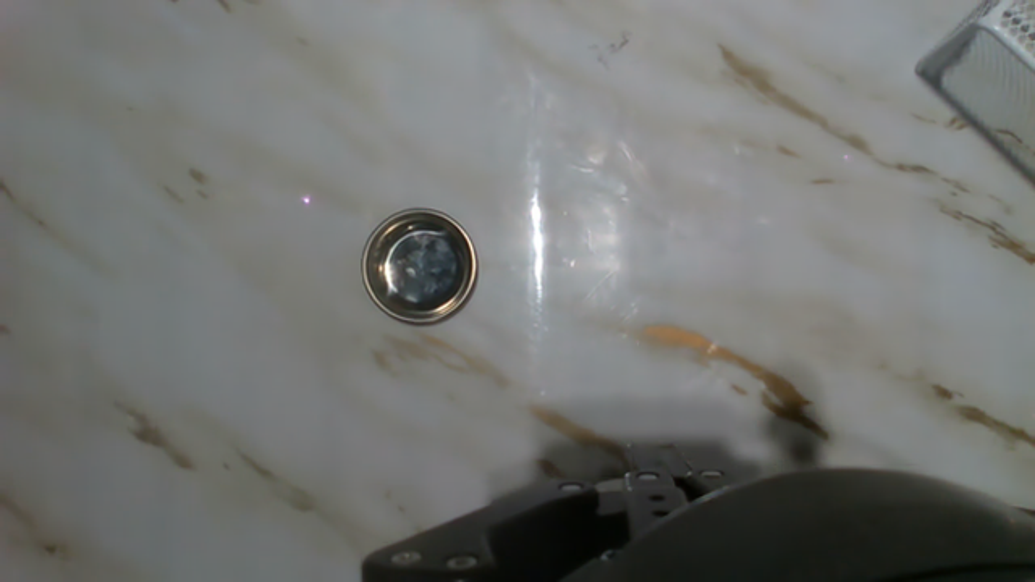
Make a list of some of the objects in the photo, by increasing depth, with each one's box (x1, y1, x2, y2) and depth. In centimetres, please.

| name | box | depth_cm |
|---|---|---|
| metal grater | [917, 0, 1035, 183] | 37.1 |
| small metal bowl | [362, 209, 477, 325] | 39.7 |

